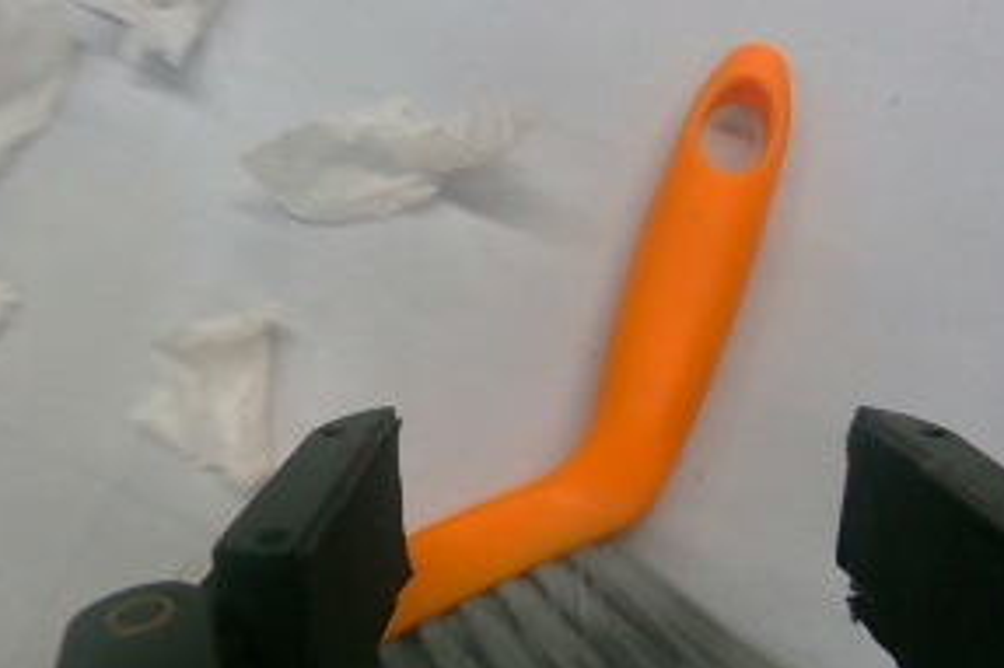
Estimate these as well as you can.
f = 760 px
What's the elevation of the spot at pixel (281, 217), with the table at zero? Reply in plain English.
Relative to the table, the height of the spot at pixel (281, 217) is 0.0 inches.

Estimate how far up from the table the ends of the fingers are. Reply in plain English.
To bring its tips level with the table, the hand must descend 2.0 inches.

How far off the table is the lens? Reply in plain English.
The camera is 6.3 inches above the table.

